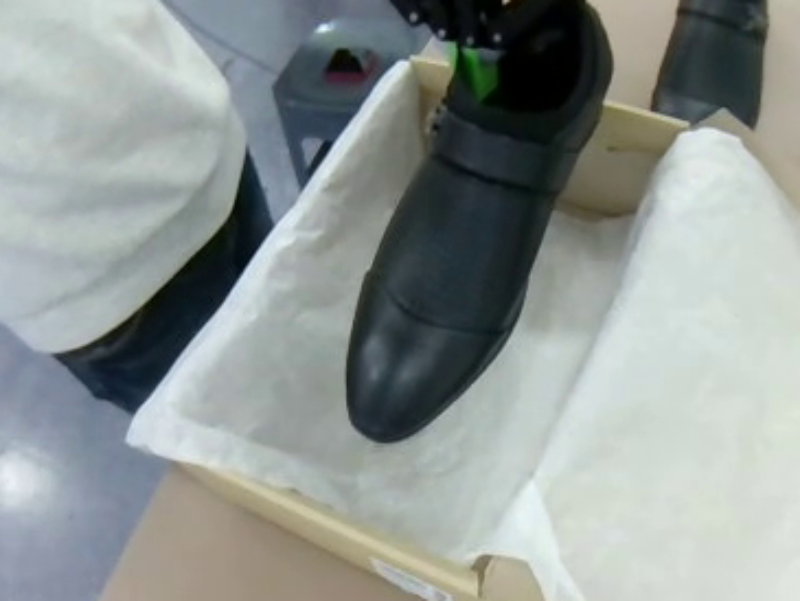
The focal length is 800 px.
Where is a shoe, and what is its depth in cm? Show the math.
Pixel: (446, 281)
Opposite edges: (410, 186), (541, 243)
Apparent size = √((541 − 410)² + (243 − 186)²) = 143 px
Physical size ≈ 7.5 cm
Depth = focal length × physical size / apparent size = 800 × 7.5 / 143 = 42.0 cm
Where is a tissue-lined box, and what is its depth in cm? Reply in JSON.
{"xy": [489, 593], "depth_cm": 38.2}
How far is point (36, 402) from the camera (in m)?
1.83
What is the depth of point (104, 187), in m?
0.62
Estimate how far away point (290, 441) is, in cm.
49.6
